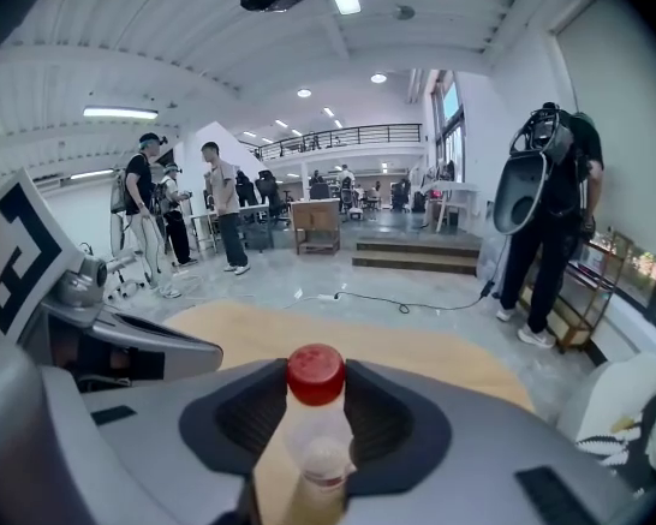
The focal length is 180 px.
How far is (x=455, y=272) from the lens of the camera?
176.5 centimetres

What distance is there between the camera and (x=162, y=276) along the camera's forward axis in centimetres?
153.8

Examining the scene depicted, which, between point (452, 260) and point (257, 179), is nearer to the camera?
point (452, 260)

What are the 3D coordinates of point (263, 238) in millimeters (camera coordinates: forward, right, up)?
(3022, -1110, 425)

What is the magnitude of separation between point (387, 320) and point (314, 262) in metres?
1.304

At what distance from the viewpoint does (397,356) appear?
0.348 metres

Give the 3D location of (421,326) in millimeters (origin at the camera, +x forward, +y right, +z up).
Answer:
(1052, 595, -397)

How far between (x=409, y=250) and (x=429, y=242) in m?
0.302

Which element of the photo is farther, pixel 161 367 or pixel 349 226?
pixel 349 226

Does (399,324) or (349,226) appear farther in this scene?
(349,226)

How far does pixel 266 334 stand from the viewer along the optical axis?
42.7cm

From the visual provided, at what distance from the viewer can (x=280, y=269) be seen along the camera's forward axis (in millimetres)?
2058

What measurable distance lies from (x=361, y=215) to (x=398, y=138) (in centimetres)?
281.7

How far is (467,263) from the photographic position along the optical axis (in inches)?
68.77

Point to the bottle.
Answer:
[317, 451]

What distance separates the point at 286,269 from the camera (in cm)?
205.0

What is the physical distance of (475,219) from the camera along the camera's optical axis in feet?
7.300

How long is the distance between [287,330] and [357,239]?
7.006ft
